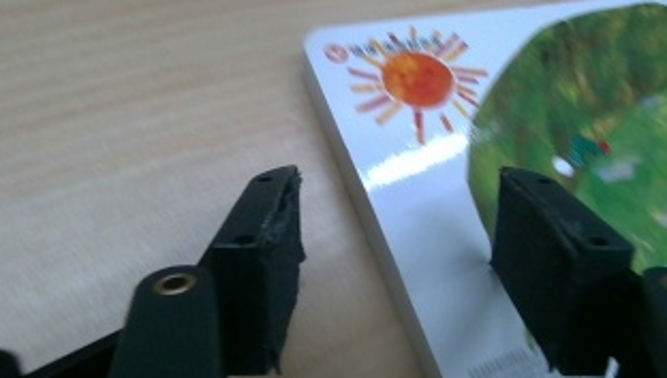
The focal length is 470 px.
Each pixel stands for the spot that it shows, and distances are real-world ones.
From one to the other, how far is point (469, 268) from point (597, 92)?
0.087 meters

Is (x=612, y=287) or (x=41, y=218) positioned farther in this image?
(x=41, y=218)

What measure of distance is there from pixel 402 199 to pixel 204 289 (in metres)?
0.051

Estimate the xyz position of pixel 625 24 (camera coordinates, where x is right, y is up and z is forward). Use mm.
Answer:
(113, 64, 172)

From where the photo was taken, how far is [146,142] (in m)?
0.126

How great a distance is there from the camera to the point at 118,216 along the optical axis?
115 mm

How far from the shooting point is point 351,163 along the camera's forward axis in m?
0.122

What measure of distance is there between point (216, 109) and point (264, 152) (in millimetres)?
20

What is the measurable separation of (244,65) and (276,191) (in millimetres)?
70

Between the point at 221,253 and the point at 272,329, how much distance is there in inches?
0.59

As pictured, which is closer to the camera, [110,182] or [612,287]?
[612,287]

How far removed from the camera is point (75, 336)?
0.100 metres

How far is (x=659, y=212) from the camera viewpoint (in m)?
0.113

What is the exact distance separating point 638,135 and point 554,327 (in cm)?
9.1

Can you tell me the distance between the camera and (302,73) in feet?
0.483

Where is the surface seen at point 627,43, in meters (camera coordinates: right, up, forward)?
(0.108, 0.054, 0.164)

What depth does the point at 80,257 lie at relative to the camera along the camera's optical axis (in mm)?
109

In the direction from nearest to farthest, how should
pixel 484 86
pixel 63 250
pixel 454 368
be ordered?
1. pixel 454 368
2. pixel 63 250
3. pixel 484 86

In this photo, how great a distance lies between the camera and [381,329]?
0.111 metres

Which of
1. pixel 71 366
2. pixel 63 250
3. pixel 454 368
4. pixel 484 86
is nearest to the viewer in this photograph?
pixel 71 366

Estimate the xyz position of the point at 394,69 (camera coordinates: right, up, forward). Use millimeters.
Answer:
(18, 36, 138)

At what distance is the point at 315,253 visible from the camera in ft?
0.387
